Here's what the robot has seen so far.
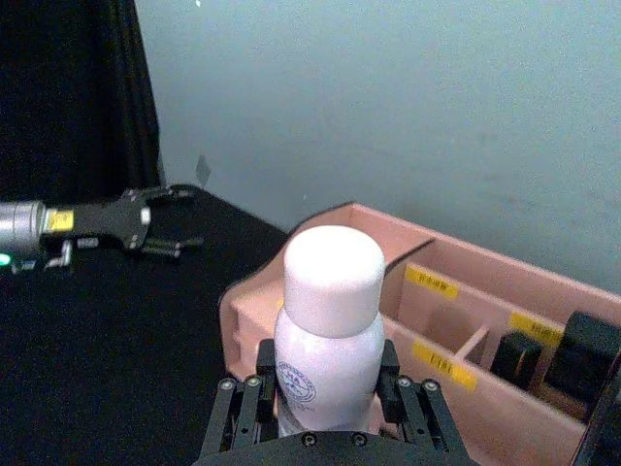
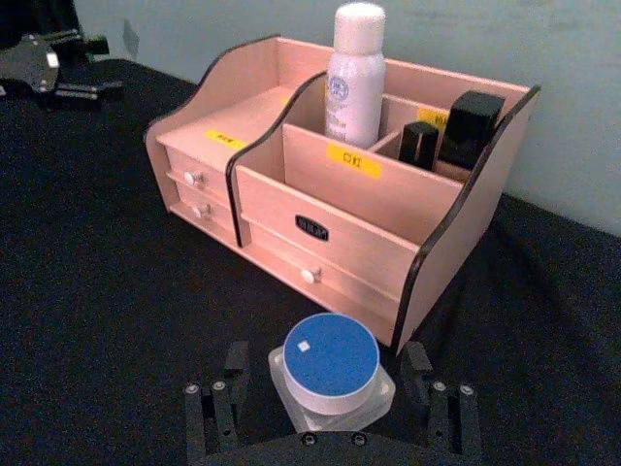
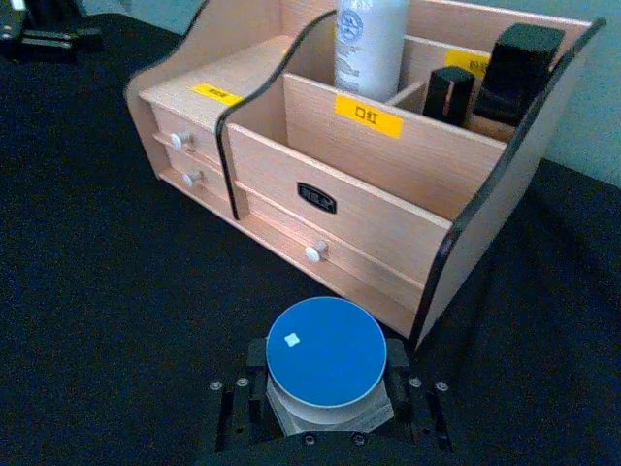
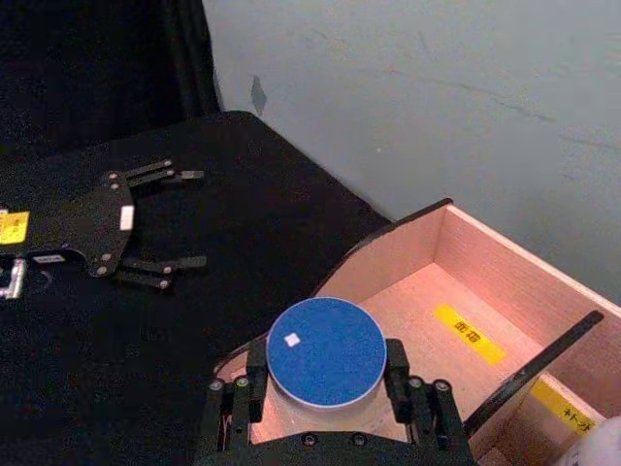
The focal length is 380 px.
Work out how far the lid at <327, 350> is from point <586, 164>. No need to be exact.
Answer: Approximately 23 centimeters
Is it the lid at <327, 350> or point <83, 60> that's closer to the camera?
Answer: The lid at <327, 350>
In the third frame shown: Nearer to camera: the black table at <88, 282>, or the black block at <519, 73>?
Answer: The black block
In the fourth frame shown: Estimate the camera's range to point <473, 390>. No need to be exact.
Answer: Approximately 22 centimeters
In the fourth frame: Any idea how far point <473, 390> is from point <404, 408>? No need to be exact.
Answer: Approximately 11 centimeters
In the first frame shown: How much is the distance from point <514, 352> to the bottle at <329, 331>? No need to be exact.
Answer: Approximately 19 centimeters
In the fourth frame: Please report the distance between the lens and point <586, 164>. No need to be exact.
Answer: Approximately 26 centimeters
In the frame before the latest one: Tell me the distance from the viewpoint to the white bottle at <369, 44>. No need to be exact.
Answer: Approximately 23 centimeters
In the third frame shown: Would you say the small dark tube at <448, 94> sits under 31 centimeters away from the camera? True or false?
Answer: True
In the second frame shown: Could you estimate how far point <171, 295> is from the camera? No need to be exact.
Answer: Approximately 32 centimeters
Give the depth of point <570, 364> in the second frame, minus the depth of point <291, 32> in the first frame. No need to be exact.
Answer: -29 centimeters
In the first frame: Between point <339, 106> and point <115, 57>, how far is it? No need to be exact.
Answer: Approximately 63 centimeters
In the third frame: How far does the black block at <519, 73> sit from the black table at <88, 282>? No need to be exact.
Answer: Approximately 31 centimeters
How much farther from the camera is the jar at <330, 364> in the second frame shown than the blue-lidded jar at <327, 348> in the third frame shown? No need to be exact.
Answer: 6 centimeters
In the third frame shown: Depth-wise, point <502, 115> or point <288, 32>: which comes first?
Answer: Point <502, 115>
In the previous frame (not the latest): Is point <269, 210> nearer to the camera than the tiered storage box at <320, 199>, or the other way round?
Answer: The tiered storage box at <320, 199>
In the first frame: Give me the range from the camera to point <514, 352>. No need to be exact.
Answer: Approximately 25 centimeters
